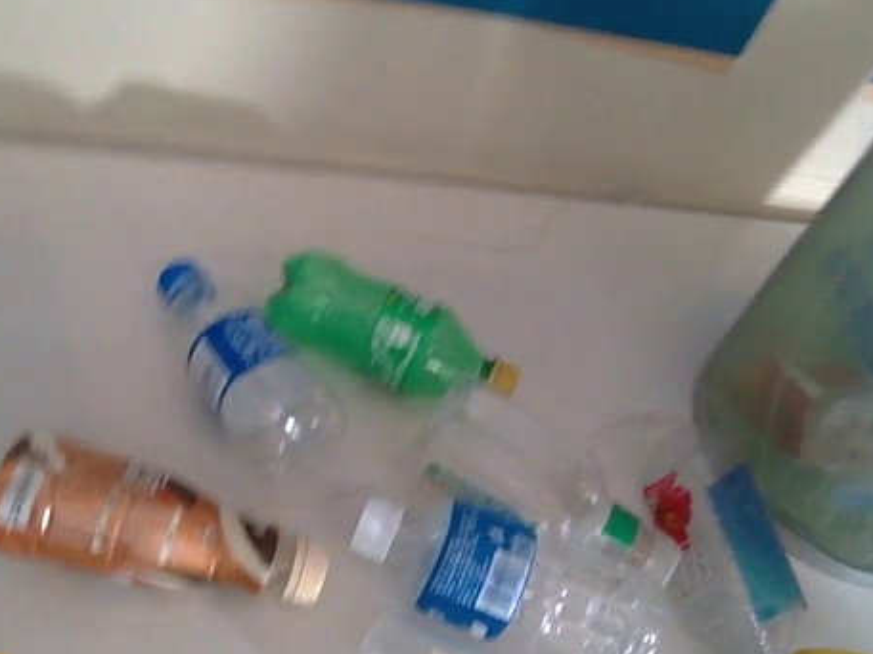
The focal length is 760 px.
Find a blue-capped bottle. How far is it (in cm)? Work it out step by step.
Position in the image: (274, 412)
Endpoints: (200, 393), (273, 332)
Apparent span = sqrt((273 - 200)^2 + (393 - 332)^2) = 95 px
Physical span: about 5.3 cm
Depth = focal length * physical span / apparent span = 760 * 5.3 / 95 = 42.4 cm
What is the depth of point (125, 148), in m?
0.582
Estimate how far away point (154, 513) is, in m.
0.355
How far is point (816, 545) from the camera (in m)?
0.469
